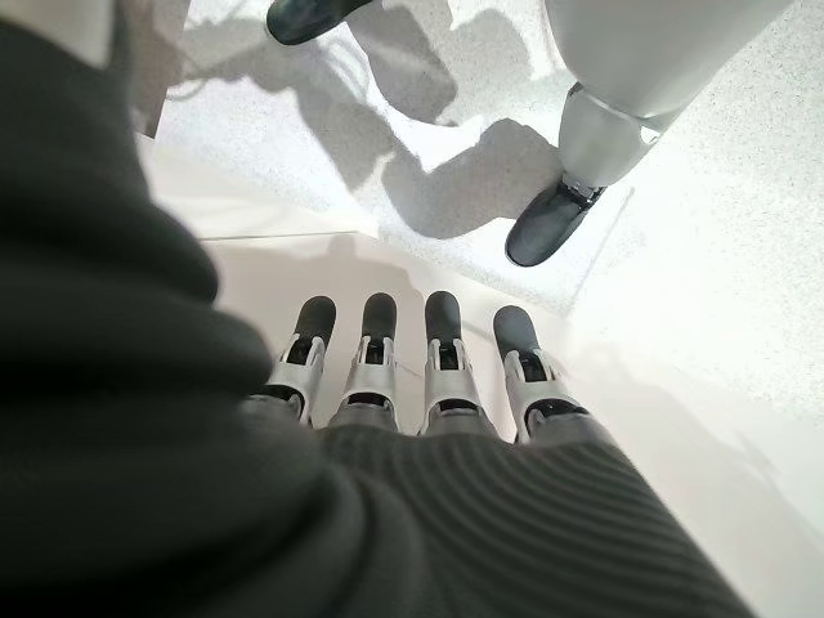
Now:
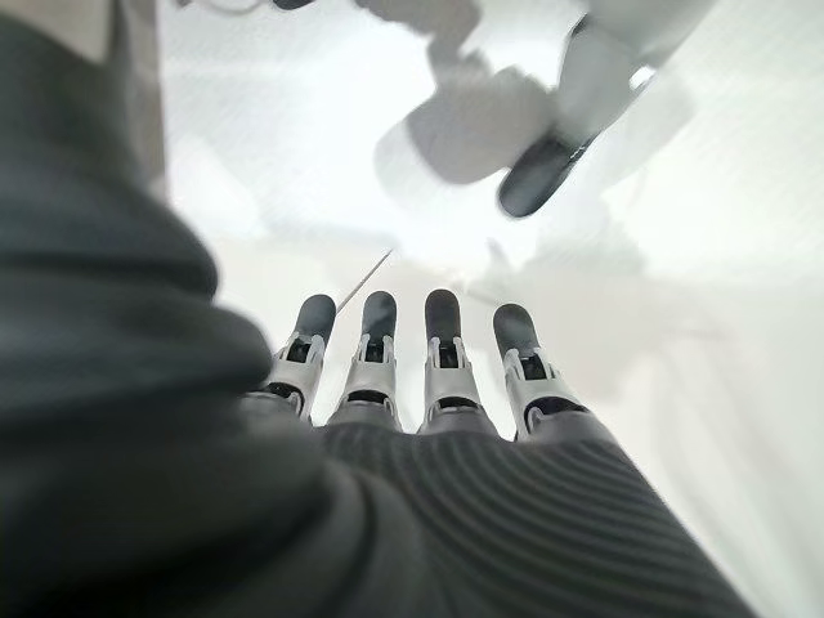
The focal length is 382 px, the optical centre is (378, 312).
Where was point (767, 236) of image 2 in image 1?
[735, 349]
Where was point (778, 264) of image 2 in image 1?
[737, 381]
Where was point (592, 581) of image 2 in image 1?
on the gripper
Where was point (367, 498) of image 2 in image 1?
on the gripper
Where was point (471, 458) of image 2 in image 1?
on the gripper
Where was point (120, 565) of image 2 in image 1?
on the gripper
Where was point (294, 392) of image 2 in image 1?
on the gripper
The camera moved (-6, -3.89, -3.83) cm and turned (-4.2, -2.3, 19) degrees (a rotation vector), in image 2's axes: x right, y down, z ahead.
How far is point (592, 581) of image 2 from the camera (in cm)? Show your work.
Match in image 1: it moves with the camera, so can't triangulate
Depth by eye ≈ 4.8 cm
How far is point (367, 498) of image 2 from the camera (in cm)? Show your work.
Match in image 1: it moves with the camera, so can't triangulate
Depth by eye ≈ 5.6 cm
